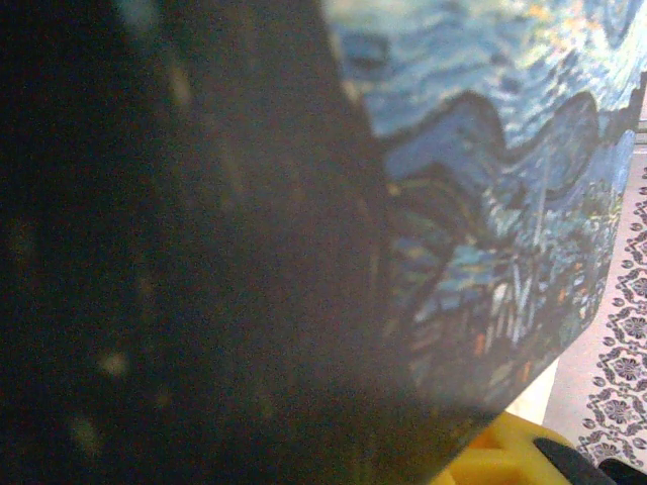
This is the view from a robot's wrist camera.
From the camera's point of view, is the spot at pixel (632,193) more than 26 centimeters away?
Yes

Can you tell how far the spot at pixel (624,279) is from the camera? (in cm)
Approx. 57.9 centimeters

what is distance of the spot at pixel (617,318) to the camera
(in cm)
Approx. 56.9 centimeters

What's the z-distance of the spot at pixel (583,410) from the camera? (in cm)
Approx. 55.5 centimeters

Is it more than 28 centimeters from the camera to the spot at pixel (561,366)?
Yes

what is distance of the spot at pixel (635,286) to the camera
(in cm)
Approx. 56.9 centimeters

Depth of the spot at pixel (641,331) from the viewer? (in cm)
Approx. 54.8 centimeters

